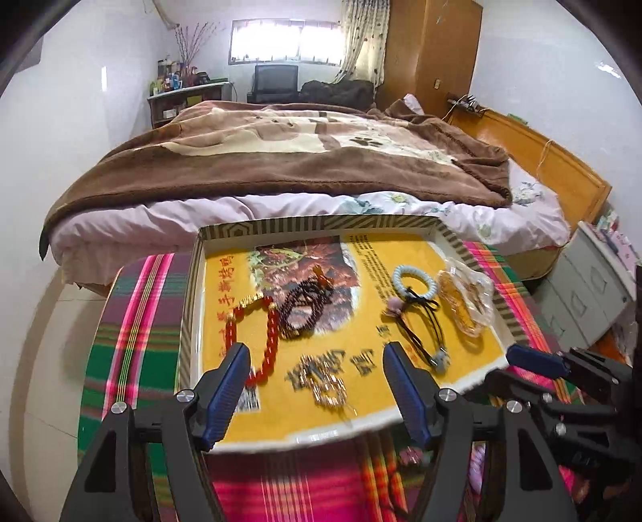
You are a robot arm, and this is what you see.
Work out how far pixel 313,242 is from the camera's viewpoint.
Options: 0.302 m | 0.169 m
0.302 m
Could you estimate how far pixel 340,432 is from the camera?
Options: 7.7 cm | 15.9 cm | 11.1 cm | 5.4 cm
15.9 cm
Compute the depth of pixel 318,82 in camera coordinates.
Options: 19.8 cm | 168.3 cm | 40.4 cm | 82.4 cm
168.3 cm
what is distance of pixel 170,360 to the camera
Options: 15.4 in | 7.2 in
7.2 in
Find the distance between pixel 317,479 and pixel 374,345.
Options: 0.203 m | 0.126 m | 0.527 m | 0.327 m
0.126 m
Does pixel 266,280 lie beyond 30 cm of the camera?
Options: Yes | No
No
